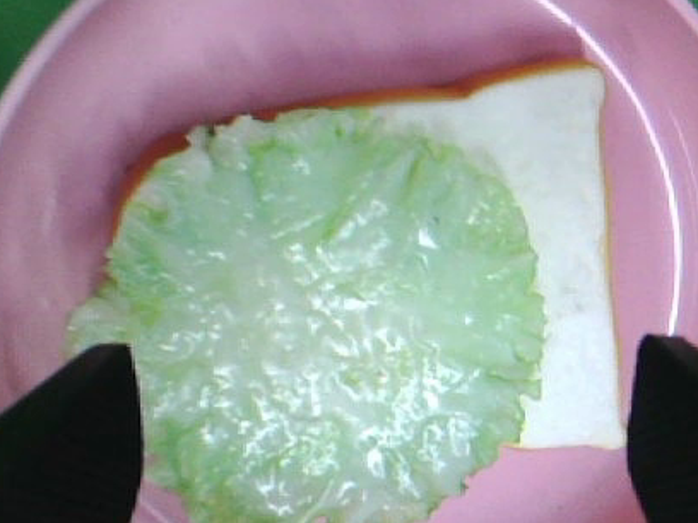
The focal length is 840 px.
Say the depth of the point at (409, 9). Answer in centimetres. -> 20.9
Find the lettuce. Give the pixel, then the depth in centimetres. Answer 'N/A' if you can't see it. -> (329, 334), 21.5 centimeters
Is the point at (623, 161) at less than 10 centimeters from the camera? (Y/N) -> N
